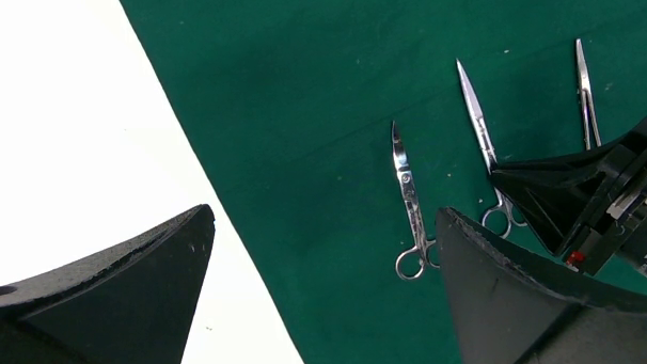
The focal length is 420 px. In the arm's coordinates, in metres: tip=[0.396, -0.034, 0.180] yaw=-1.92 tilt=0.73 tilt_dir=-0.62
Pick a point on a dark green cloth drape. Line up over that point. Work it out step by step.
Dark green cloth drape: pixel (297, 28)
Going straight down, the gripper lands at: (283, 150)
Offset right in the image ≈ 0.011 m
Offset up in the image ≈ 0.084 m
Image right, in the arm's axes = (cos(yaw), sin(yaw)) = (cos(-1.92), sin(-1.92)) = (-0.342, -0.940)
Image up, in the arm's axes = (-sin(yaw), cos(yaw)) = (0.940, -0.342)
Move = offset right × image right + offset up × image up = 0.011 × (-0.342, -0.940) + 0.084 × (0.940, -0.342) = (0.075, -0.039) m
Target = tip + move = (0.396, -0.034) + (0.075, -0.039) = (0.471, -0.073) m
Length of the move = √(0.075² + (-0.039)²) = 0.085 m
Lined up before moving (within 0.02 m)? 0.085 ≥ 0.02, so no
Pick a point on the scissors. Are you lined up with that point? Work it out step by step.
Scissors: pixel (404, 175)
Going straight down, the gripper lands at: (283, 150)
Offset right in the image ≈ 0.092 m
Offset up in the image ≈ -0.023 m
Image right, in the arm's axes = (cos(yaw), sin(yaw)) = (cos(-1.92), sin(-1.92)) = (-0.342, -0.940)
Image up, in the arm's axes = (-sin(yaw), cos(yaw)) = (0.940, -0.342)
Move = offset right × image right + offset up × image up = 0.092 × (-0.342, -0.940) + (-0.023) × (0.940, -0.342) = (-0.053, -0.079) m
Target = tip + move = (0.396, -0.034) + (-0.053, -0.079) = (0.343, -0.113) m
Length of the move = √((-0.053)² + (-0.079)²) = 0.095 m
Lined up (within 0.02 m)? 0.095 ≥ 0.02, so no
